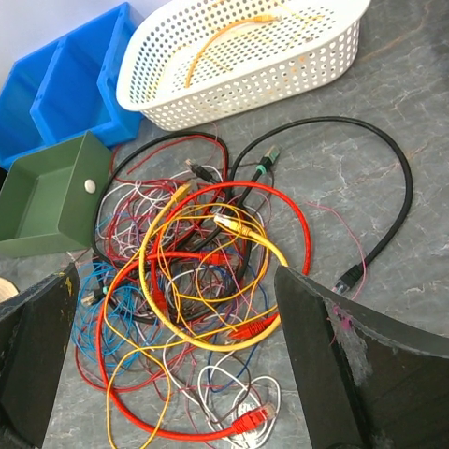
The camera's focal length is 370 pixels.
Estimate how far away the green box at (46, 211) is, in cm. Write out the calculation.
Actual size ≈ 21.0 cm
Opposite edges: (30, 256), (74, 138)
Size in pixels = √((74 − 30)² + (256 − 138)²) = 126 px
Distance from the camera = focal length × actual size / size in pixels = 370 × 21.0 / 126 = 61.7 cm
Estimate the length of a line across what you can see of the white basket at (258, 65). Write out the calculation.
Actual size ≈ 33.8 cm
Opposite edges: (122, 65), (349, 65)
Size in pixels = 349 − 122 = 227 px
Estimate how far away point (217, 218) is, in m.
0.416
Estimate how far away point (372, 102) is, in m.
0.428
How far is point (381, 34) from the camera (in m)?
0.469
